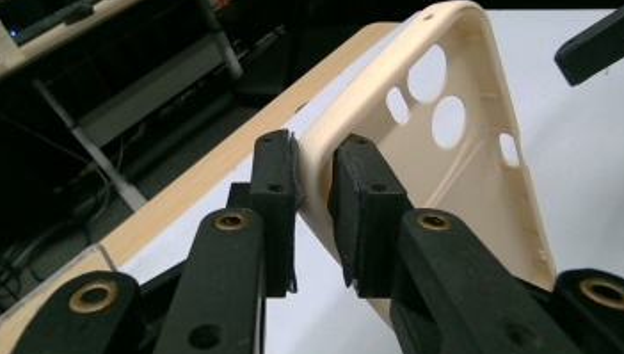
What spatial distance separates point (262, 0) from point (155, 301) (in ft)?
6.99

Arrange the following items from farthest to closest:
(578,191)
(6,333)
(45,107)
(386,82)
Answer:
(45,107) > (6,333) > (578,191) > (386,82)

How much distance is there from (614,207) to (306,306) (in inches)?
8.99

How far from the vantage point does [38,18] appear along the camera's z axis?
61.35 inches

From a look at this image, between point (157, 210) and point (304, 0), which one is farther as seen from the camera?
point (304, 0)

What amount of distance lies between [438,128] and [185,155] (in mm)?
1537

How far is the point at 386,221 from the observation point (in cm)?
7.1

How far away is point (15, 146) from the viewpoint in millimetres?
1461

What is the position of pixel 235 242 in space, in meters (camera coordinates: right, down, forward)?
(-0.013, 0.011, 0.063)

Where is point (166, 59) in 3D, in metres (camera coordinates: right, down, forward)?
(-0.748, -0.602, 1.913)

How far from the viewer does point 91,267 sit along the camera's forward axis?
16.64 inches

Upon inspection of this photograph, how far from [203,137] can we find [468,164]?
178.9cm

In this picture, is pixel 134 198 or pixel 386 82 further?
pixel 134 198

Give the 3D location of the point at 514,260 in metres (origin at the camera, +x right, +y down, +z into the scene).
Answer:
(0.100, 0.041, 0.198)

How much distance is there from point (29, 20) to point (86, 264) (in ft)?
5.28

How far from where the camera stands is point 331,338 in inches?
10.70

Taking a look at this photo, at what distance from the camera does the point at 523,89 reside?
0.40 metres

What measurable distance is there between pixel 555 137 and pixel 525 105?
53 millimetres

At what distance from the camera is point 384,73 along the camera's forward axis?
0.336 ft

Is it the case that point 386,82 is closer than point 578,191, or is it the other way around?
point 386,82

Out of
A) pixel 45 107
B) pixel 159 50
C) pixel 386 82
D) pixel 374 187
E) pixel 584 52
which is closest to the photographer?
pixel 374 187

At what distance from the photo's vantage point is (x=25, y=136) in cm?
148.6

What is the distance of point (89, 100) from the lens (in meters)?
1.61
